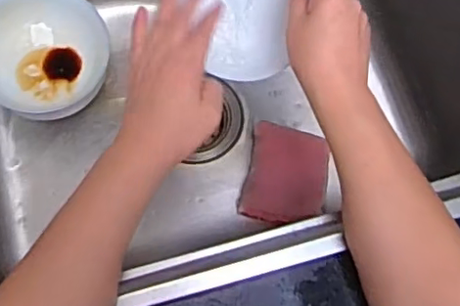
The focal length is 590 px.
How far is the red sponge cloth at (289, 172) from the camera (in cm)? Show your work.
Endpoints: (294, 128), (273, 223)
Actual span ~ 10.8 cm
Span in the image = sqrt((294 - 273)**2 + (223 - 128)**2) = 97 px
Depth = focal length * actual span / span in the image = 590 * 10.8 / 97 = 65.7 cm
